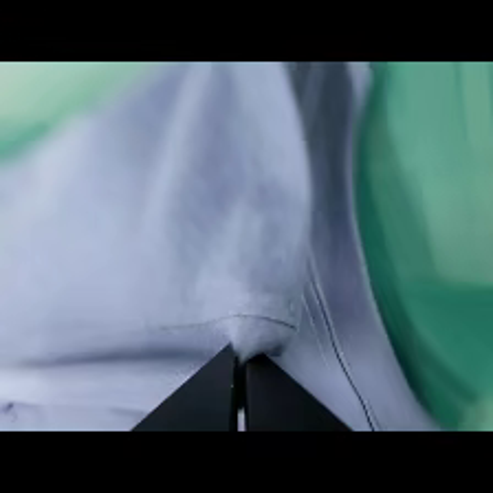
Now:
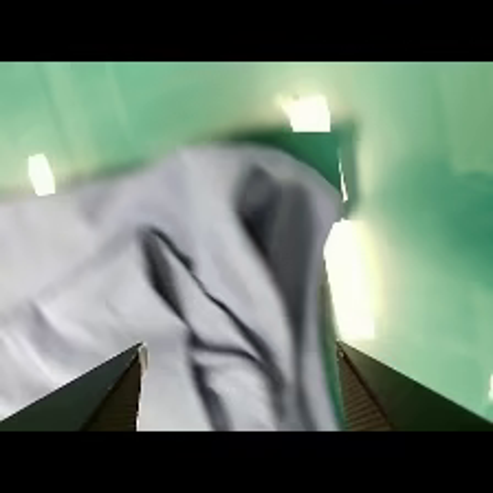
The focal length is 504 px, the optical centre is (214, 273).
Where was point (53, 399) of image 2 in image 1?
on the gripper
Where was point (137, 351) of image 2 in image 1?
on the gripper
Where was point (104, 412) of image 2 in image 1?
on the gripper
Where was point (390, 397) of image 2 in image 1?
on the gripper
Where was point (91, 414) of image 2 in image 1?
on the gripper
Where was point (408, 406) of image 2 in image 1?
on the gripper
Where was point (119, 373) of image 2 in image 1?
on the gripper
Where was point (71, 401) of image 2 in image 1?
on the gripper
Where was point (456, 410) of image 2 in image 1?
on the gripper
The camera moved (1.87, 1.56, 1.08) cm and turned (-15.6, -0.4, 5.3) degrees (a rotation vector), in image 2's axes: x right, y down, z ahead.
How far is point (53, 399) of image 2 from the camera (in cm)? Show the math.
In image 1: it moves with the camera, so can't triangulate
Depth by eye ≈ 14.5 cm
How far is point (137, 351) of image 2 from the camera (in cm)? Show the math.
In image 1: it moves with the camera, so can't triangulate
Depth by eye ≈ 18.8 cm
